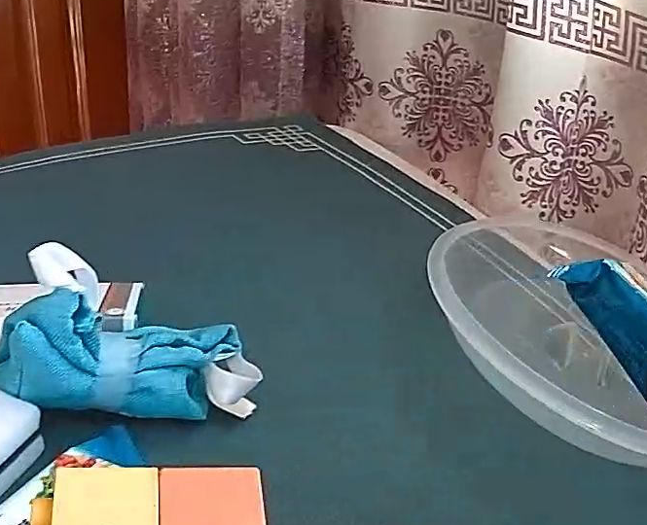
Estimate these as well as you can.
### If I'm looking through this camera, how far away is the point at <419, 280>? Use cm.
Somewhere near 40.4 cm.

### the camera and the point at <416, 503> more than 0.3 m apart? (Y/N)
N

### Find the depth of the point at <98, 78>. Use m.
Maybe 0.998 m.

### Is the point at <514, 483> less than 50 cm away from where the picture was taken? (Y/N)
Y

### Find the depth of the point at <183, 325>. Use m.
It's 0.319 m away.

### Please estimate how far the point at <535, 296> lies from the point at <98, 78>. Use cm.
Roughly 87.2 cm in a straight line.

